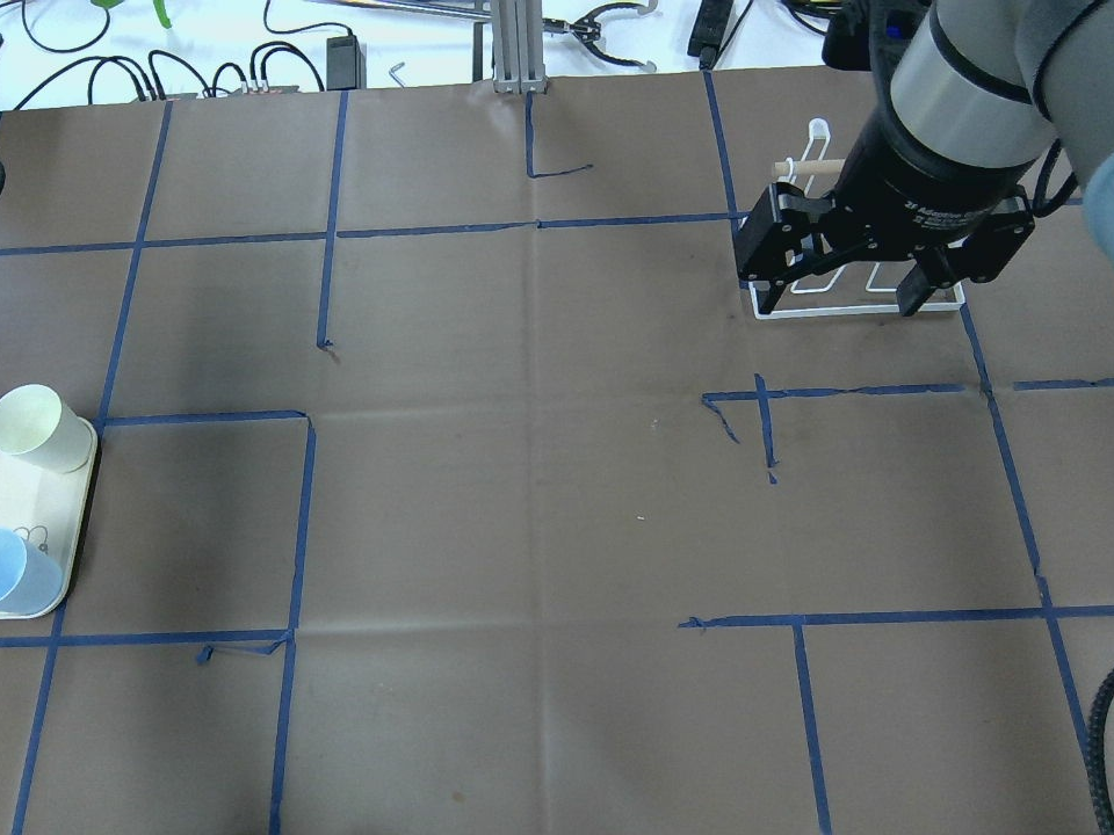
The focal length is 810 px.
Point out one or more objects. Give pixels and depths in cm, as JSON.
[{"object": "black power adapter", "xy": [346, 56], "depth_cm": 121.6}]
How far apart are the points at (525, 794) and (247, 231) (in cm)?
71.8
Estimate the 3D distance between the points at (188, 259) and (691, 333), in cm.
61.1
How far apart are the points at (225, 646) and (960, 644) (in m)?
0.70
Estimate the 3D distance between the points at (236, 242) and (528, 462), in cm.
46.5
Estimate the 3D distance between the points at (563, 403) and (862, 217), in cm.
49.2
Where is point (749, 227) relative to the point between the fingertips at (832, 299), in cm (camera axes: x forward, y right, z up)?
-7.5, -7.6, 3.0
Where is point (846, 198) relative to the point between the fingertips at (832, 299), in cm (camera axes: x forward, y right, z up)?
-11.1, -3.6, 3.6
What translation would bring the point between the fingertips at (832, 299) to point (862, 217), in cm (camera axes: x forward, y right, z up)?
-11.7, -3.0, 2.5
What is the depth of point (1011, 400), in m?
0.86
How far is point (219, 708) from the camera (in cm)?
77.1
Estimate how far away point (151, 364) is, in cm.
93.6
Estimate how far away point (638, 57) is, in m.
1.19
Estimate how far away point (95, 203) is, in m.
1.04
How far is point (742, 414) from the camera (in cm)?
86.6
